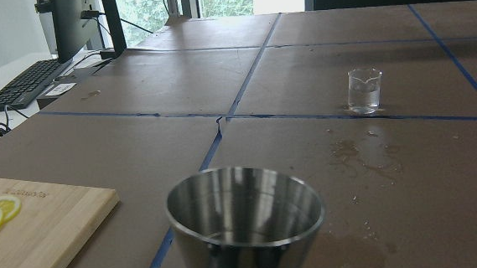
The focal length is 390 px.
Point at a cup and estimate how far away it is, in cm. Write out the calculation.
Location: (364, 79)
Edge pixels: (349, 90), (380, 90)
Size in the image = 380 − 349 = 31 px
Physical size ≈ 4.6 cm
Distance = focal length × physical size / size in the image = 390 × 4.6 / 31 = 57.9 cm
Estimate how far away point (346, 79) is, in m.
0.744
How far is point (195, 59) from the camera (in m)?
0.978
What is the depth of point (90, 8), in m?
1.179
